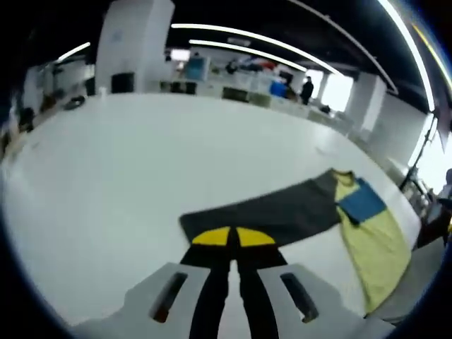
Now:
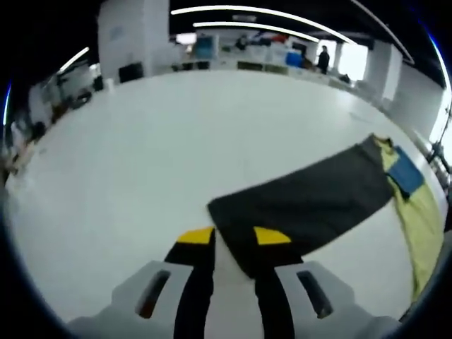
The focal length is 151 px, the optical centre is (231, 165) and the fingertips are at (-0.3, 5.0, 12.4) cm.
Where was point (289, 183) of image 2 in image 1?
[242, 208]
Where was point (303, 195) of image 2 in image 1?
[251, 217]
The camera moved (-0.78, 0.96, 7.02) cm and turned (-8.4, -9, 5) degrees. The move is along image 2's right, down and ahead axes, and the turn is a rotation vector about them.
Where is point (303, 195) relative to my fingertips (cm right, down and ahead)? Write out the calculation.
Same point in image 1: (251, 217)
Lens distortion: too large to triangulate
Depth by eye ~ 15.4 cm
Right of the camera ~ 8.1 cm
Down from the camera ~ 3.5 cm
Offset = (right, down, depth) - fingertips = (8.1, 3.5, 15.4) - (-0.3, 5.0, 12.4) = (8.4, -1.5, 3.0) cm
Between the fingers? no
